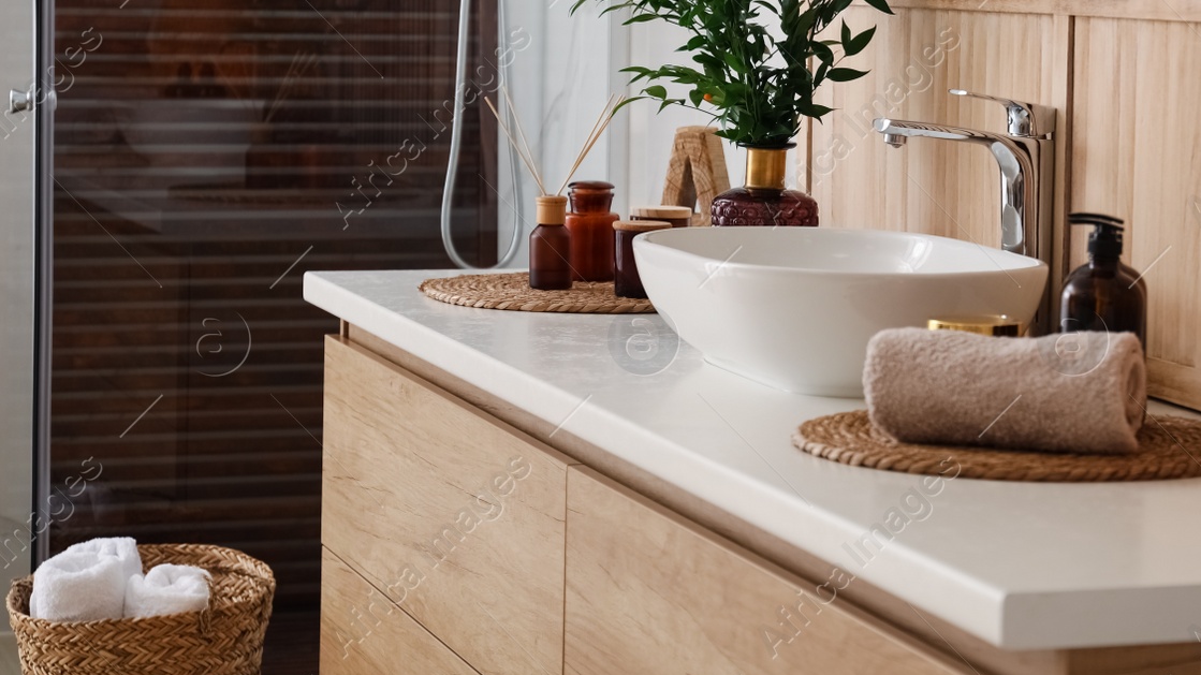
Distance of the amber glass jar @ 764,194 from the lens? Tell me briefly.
Along the camera's viewing axis, the amber glass jar @ 764,194 is 2872 millimetres out.

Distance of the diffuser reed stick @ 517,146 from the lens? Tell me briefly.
Along the camera's viewing axis, the diffuser reed stick @ 517,146 is 3417 millimetres out.

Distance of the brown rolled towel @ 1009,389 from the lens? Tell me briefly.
Along the camera's viewing axis, the brown rolled towel @ 1009,389 is 2150 millimetres out.

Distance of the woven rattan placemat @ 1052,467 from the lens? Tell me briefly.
Along the camera's viewing axis, the woven rattan placemat @ 1052,467 is 2136 millimetres out.

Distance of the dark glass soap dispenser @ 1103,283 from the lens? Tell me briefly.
Along the camera's viewing axis, the dark glass soap dispenser @ 1103,283 is 2358 millimetres out.

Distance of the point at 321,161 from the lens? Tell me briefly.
Along the camera's viewing axis, the point at 321,161 is 3919 millimetres out.

